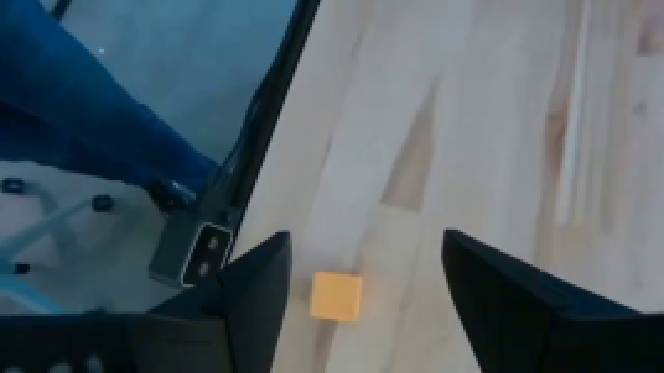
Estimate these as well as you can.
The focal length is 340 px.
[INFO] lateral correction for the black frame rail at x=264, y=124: left
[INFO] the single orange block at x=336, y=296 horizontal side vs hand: left
